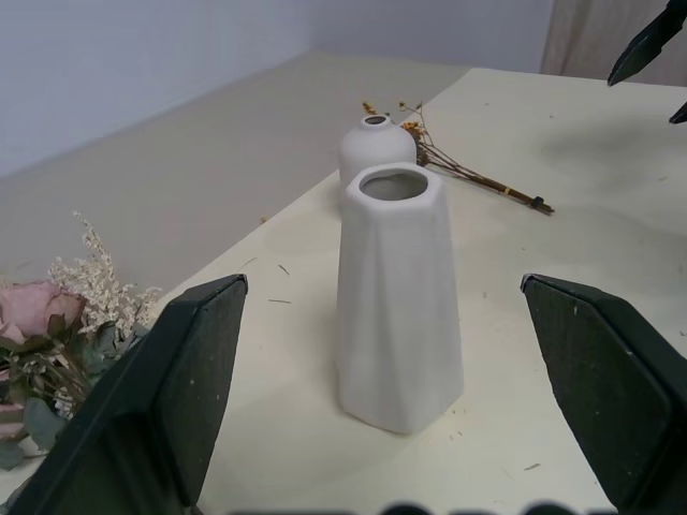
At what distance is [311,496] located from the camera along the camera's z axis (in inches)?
8.59

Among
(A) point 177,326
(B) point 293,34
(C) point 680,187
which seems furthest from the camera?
(B) point 293,34

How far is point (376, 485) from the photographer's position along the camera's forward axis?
22.0cm

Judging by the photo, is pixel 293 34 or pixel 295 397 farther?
pixel 293 34

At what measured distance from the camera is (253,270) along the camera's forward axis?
369mm

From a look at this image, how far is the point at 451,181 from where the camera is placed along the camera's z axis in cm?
45.6

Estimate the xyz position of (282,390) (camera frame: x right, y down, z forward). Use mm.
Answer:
(-39, 83, 269)

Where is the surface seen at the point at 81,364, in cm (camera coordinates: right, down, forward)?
(-15.2, 6.0, 24.1)

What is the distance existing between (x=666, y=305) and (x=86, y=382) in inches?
15.13

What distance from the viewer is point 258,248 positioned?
0.39 metres

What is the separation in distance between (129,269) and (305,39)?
753 mm

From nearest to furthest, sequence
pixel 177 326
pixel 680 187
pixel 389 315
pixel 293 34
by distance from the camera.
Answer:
pixel 177 326 → pixel 389 315 → pixel 680 187 → pixel 293 34

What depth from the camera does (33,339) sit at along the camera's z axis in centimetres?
23.1

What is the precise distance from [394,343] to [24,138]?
2.090 feet

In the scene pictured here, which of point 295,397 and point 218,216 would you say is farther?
point 218,216

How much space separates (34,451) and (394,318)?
0.23m

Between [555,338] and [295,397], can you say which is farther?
[295,397]

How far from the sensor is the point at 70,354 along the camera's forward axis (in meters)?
0.24

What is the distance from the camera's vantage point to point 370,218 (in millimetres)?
170

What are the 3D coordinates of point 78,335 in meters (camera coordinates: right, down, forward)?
(-0.158, 0.045, 0.249)

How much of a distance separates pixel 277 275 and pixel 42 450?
19.4 centimetres

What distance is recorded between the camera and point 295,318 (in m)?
0.32

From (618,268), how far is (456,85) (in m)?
0.48
